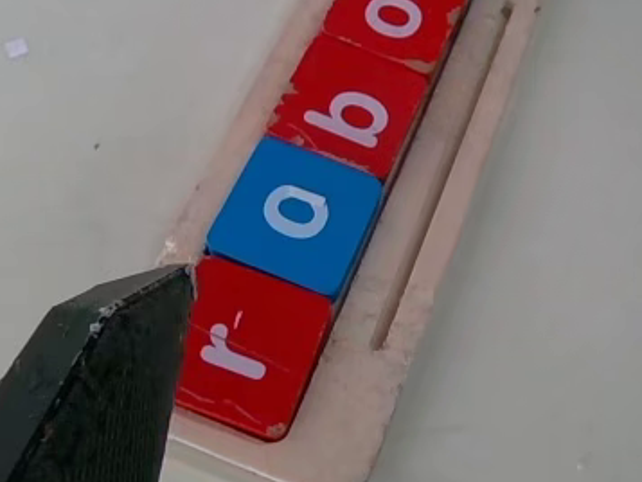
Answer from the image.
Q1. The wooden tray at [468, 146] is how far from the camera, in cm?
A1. 17.4

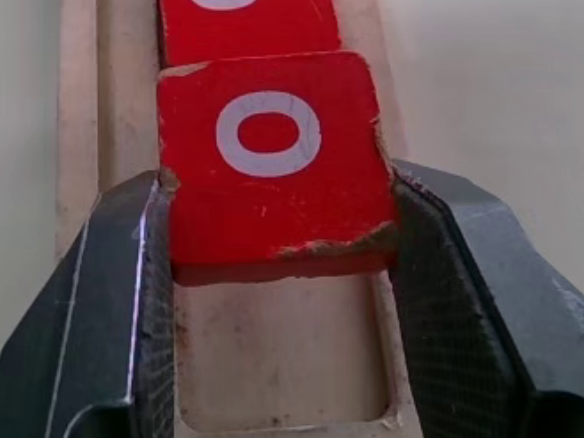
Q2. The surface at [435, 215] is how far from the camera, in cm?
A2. 8.1

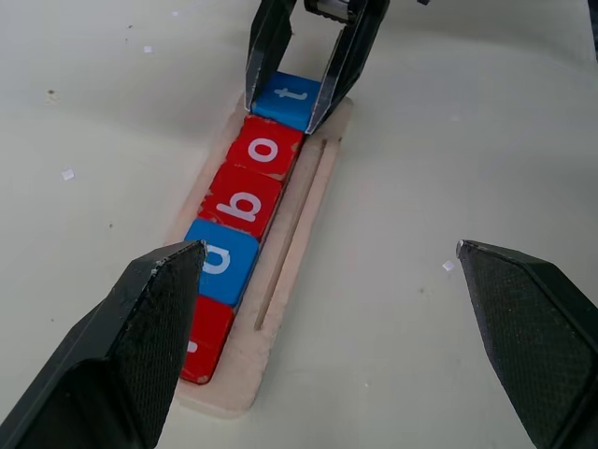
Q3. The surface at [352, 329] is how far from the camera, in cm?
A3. 15.9

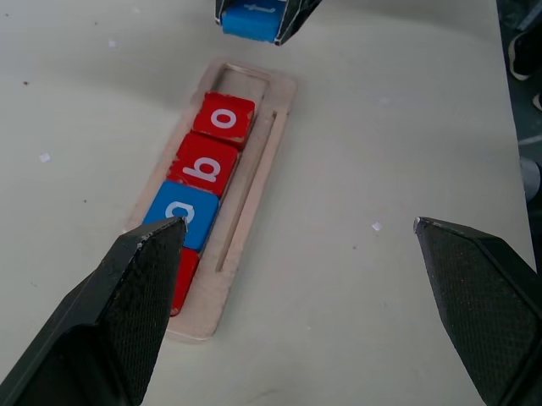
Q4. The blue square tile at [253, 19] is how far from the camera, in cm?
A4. 16.7

